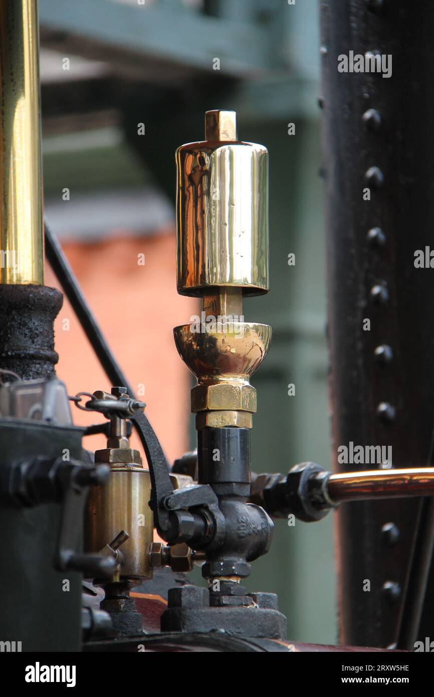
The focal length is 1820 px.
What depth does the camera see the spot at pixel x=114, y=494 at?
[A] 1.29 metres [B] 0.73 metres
A

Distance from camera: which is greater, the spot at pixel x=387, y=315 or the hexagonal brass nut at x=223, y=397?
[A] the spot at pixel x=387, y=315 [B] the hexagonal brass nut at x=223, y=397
A

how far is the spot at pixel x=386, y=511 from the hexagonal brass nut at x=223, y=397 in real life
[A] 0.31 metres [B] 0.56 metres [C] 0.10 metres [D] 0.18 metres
A

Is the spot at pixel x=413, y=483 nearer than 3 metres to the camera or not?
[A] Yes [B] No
A

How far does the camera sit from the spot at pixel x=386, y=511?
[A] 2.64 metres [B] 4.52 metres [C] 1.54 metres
C

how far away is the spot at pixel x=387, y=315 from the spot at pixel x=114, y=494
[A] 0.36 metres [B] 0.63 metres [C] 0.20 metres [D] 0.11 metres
A

